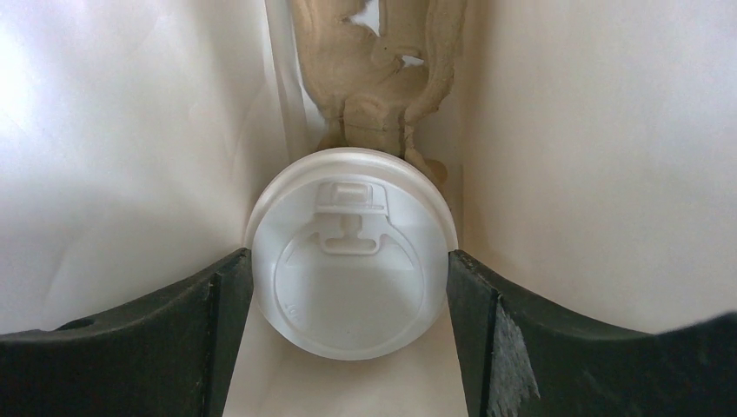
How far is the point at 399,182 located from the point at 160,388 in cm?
9.0

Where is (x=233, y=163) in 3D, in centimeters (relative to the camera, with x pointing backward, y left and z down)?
(-14.4, 5.2, -1.9)

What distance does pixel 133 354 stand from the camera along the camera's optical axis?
2.72 inches

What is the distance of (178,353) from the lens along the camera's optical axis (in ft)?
0.28

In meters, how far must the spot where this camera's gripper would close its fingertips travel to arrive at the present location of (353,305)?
0.02

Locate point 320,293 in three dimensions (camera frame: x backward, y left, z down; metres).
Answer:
(-0.148, 0.019, 0.032)

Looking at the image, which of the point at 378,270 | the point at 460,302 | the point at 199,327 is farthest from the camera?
the point at 378,270

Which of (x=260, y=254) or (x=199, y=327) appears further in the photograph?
(x=260, y=254)

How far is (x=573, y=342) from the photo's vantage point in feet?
0.19

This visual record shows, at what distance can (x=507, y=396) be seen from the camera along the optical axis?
0.09 metres

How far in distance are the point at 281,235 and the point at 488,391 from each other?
0.08 meters

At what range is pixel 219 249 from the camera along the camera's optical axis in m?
0.14

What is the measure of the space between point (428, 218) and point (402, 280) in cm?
2.8

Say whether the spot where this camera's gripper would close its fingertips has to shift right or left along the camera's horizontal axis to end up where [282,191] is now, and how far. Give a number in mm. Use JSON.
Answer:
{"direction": "left", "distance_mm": 23}

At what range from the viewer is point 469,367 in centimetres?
11.5

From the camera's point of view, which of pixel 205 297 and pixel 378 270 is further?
pixel 378 270

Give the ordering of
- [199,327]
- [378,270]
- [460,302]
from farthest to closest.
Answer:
[378,270] > [460,302] > [199,327]

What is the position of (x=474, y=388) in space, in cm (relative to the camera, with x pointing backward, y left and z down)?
(-11.0, -3.1, 5.2)

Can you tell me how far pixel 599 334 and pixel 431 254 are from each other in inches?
3.04

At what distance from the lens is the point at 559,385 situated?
0.06m

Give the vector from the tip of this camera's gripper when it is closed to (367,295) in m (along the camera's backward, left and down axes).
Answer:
(0.000, -0.007, 0.015)

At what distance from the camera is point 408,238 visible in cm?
13.8

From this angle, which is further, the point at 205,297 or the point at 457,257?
the point at 457,257

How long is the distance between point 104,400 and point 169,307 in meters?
0.02

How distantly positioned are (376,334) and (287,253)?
0.05 meters

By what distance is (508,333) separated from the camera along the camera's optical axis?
0.08m

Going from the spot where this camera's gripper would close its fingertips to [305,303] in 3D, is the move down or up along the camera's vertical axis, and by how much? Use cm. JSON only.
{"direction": "down", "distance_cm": 1.9}
